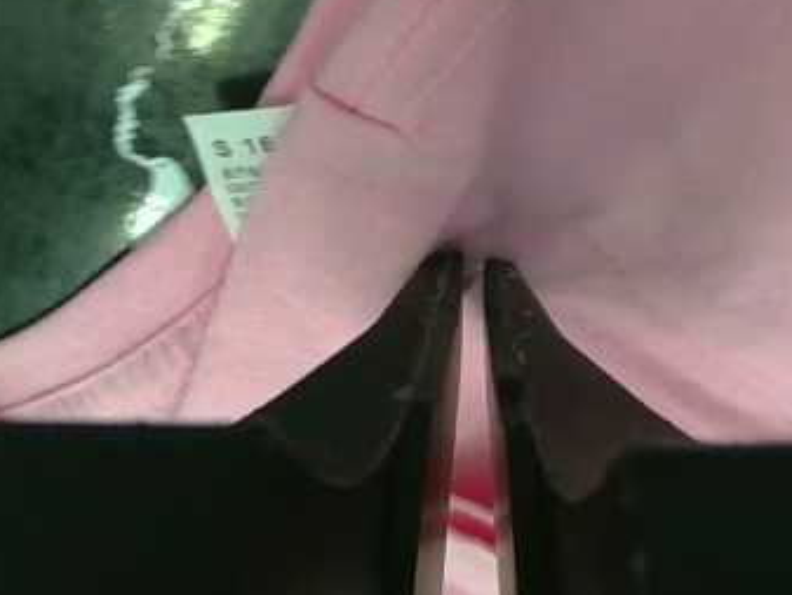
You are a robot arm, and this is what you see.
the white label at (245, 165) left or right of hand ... left
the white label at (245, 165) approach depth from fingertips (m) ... 0.01
